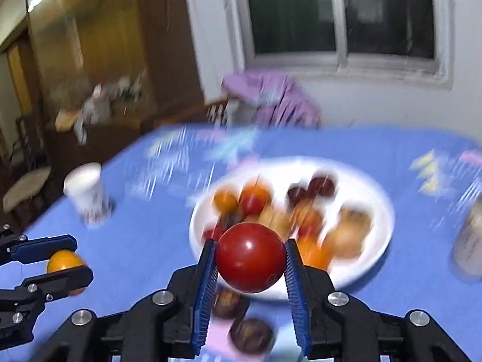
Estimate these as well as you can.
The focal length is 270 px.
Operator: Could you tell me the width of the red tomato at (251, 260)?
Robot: 29 millimeters.
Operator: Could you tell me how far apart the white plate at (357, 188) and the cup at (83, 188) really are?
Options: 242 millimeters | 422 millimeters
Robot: 422 millimeters
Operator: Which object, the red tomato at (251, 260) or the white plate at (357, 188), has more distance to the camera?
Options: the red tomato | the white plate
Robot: the white plate
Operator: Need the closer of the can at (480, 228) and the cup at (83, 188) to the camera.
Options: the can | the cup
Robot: the can
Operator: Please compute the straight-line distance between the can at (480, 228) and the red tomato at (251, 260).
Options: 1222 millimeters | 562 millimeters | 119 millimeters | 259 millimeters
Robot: 259 millimeters
